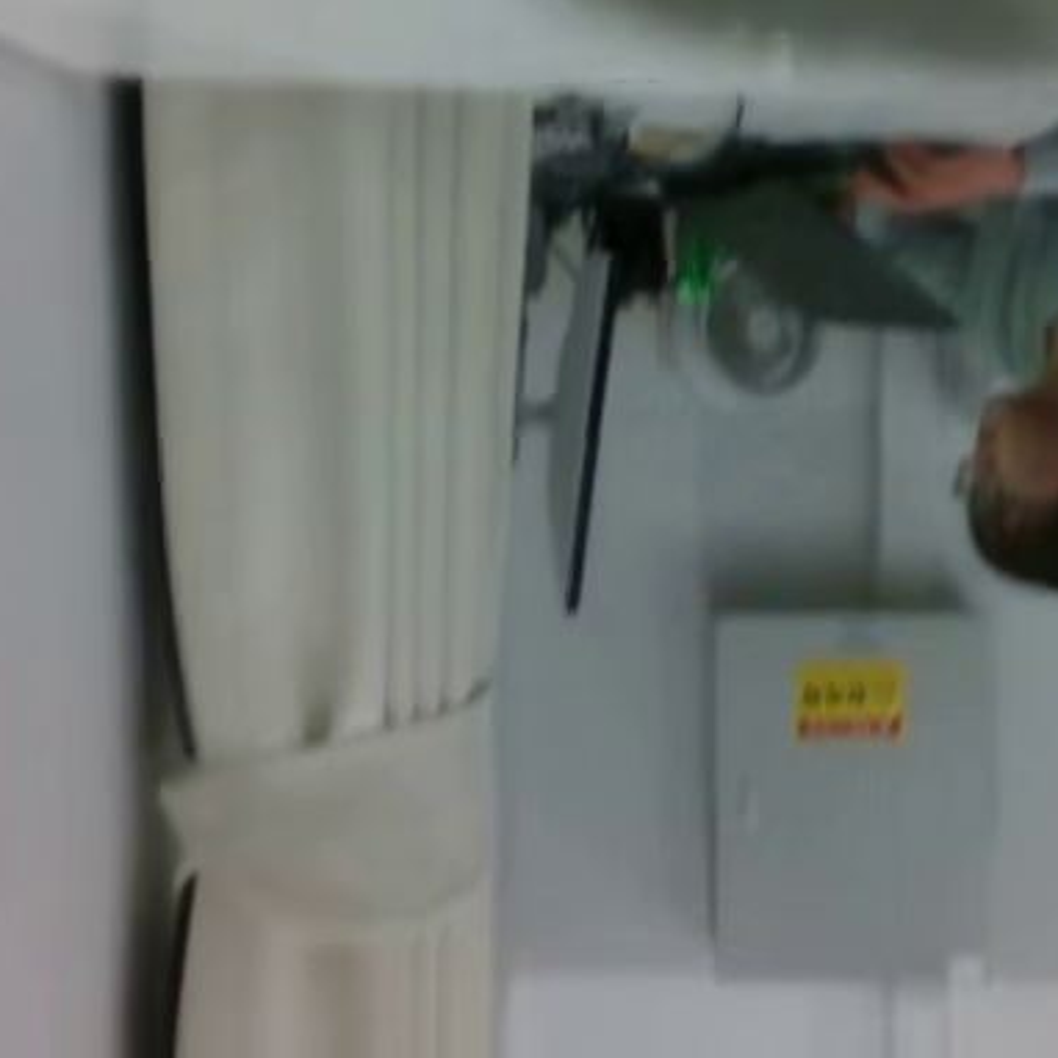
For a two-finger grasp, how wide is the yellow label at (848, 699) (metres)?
approximately 0.231 m
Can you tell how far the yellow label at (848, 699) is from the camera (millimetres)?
approximately 3604 mm
